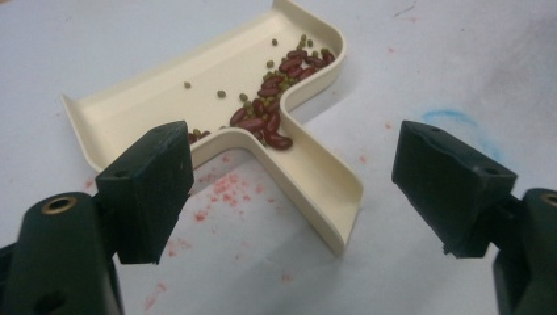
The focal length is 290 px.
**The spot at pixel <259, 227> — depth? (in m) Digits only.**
0.142

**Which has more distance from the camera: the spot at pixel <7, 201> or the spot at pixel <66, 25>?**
spot at pixel <66, 25>

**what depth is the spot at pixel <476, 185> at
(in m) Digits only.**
0.071

